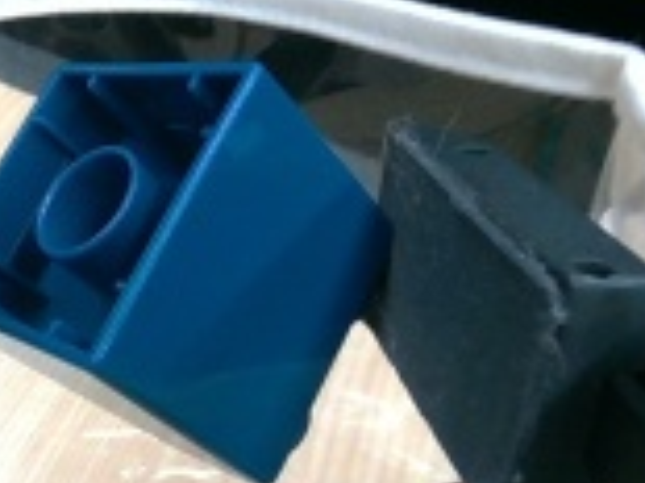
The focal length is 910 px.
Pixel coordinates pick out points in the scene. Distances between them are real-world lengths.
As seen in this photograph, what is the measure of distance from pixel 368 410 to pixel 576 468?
10.82 inches

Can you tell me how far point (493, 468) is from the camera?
0.305 ft

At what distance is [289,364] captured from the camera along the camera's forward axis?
0.105m

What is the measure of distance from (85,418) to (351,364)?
0.363 ft

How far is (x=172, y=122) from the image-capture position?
0.116 meters

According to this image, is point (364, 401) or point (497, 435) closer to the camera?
point (497, 435)

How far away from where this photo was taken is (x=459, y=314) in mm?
99

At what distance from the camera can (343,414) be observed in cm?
35.7

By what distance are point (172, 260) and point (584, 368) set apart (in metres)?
0.039

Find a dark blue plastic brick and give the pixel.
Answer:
(164,247)

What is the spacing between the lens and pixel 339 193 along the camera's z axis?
108 mm

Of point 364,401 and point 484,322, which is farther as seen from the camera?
point 364,401

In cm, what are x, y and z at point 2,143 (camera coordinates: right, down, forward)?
(-15.1, -4.7, 41.0)

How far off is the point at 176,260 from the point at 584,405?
0.040 m

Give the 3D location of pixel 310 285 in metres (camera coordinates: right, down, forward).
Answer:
(-0.002, 0.005, 0.106)

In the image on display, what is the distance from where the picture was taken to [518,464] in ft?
0.294

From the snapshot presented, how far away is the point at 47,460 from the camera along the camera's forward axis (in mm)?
306
